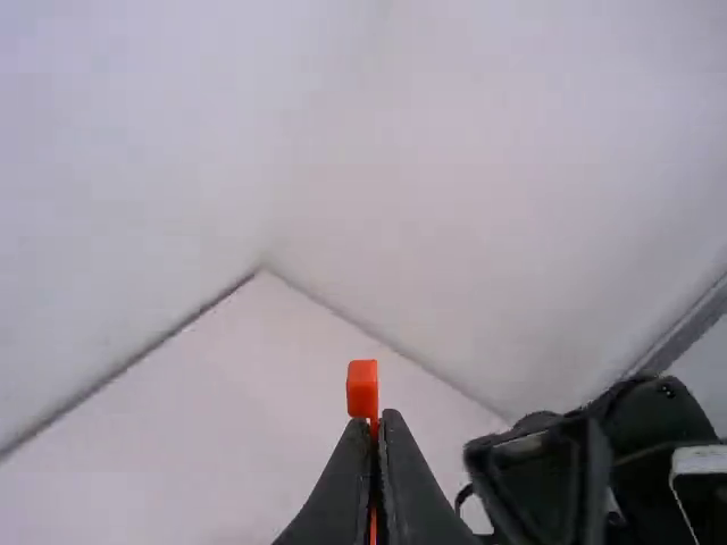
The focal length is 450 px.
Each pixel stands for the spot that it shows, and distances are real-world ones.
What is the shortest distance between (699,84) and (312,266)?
79.2 cm

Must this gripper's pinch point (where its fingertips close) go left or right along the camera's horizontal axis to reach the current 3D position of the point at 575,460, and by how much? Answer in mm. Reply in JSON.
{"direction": "right", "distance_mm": 88}

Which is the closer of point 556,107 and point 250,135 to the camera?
point 250,135

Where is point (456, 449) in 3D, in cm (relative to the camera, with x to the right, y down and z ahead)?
(15.7, 32.8, 84.2)

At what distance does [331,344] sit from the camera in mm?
917

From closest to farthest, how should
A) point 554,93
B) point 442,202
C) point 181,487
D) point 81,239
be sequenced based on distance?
point 81,239 < point 181,487 < point 554,93 < point 442,202

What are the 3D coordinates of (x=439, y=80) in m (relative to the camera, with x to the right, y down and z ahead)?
(0.121, -0.365, 0.817)

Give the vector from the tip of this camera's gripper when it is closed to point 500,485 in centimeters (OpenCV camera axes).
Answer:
(5.6, 5.9, 10.3)

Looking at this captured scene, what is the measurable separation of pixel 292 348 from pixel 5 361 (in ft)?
1.591

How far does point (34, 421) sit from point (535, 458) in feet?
1.772

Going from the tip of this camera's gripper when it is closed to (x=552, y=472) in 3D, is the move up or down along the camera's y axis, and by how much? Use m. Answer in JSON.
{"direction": "down", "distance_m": 0.054}

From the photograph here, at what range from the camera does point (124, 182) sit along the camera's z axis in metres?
0.416

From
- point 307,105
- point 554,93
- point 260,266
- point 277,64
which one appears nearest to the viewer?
point 277,64

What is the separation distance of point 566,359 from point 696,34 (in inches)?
24.56

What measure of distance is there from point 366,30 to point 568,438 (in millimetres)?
774

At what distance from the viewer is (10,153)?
29.4cm

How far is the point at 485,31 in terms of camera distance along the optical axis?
0.775 meters

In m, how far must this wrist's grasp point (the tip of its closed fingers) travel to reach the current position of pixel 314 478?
0.587

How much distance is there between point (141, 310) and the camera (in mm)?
592

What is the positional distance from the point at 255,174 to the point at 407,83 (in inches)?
13.85

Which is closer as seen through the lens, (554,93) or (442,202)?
(554,93)

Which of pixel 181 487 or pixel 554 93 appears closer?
pixel 181 487

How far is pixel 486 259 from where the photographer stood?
910 millimetres

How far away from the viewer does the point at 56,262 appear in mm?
389

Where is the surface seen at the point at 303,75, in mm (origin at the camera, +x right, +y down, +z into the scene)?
(-104, -300, 657)

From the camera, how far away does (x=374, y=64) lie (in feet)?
2.728

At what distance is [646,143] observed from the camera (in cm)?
77.8
